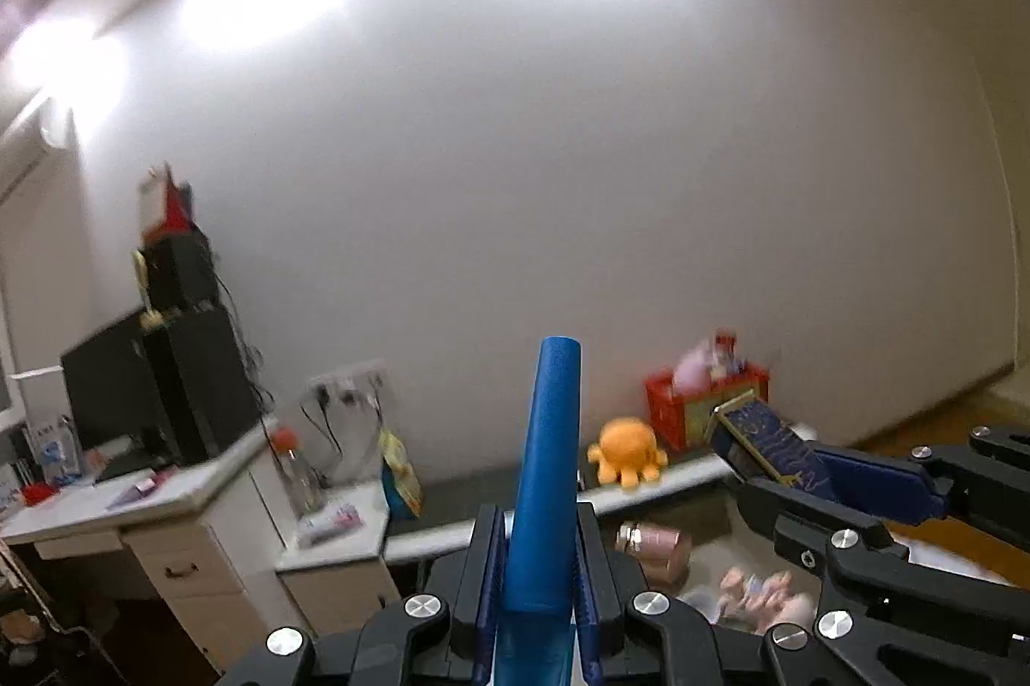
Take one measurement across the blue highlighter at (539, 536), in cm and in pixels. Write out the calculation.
Physical span ≈ 1.4 cm
Edge pixels: (511, 535), (575, 539)
Span in pixels = √((575 − 511)² + (539 − 535)²) = 64 px
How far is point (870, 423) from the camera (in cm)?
155.4
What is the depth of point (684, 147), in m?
1.192
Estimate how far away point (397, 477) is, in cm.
114.3
